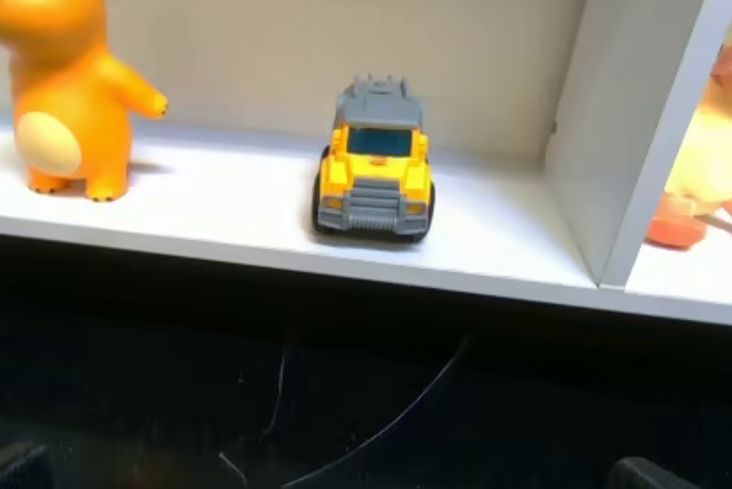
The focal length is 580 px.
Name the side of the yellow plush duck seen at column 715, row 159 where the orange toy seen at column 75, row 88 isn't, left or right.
right

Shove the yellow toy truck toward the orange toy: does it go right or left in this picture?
left

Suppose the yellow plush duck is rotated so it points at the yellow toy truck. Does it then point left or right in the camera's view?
left

